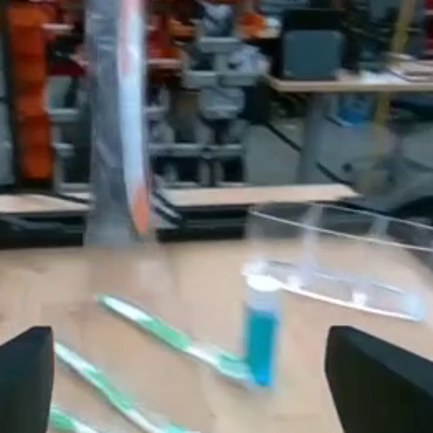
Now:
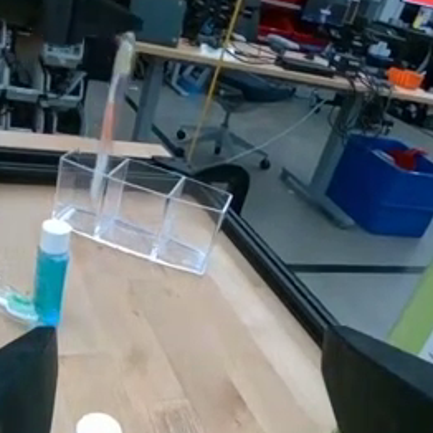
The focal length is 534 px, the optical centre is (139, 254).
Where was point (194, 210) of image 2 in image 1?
[396, 251]
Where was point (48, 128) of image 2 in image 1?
[213, 178]
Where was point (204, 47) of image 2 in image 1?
[366, 74]
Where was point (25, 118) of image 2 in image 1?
[189, 172]
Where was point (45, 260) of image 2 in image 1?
[251, 317]
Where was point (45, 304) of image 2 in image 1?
[255, 362]
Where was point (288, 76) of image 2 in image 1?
out of view
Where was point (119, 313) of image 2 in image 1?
hidden
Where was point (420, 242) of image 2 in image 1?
out of view
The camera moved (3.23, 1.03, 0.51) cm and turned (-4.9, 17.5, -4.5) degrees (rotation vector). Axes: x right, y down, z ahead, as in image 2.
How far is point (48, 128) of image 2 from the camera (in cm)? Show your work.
Match in image 1: (213, 178)
Lens distortion: small
With the camera's turn undone = (213, 178) rotated by (4.9, -17.5, 4.5) degrees = (56, 130)
Parallax in x = 56 − 48 = 8 px, too small to triangulate
Estimated depth ≈ 233.0 cm
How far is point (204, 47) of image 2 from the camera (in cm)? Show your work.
Match in image 1: (366, 74)
Lens distortion: small
With the camera's turn undone = (366, 74) rotated by (4.9, -17.5, 4.5) degrees = (209, 50)
Parallax in x = 209 − 204 = 5 px, too small to triangulate
Estimated depth ≈ 230.6 cm
